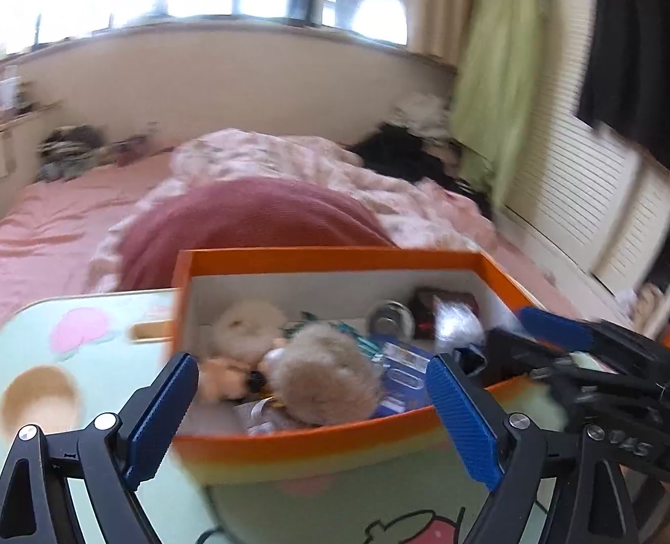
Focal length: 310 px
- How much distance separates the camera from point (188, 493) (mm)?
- I'd estimate 118 mm.
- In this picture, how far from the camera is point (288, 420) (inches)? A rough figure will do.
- That's 6 in.
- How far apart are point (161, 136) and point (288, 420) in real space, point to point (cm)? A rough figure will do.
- That's roughly 133 cm.
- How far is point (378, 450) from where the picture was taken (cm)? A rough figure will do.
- Roughly 14 cm.
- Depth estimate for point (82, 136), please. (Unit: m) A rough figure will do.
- That's 0.85 m.
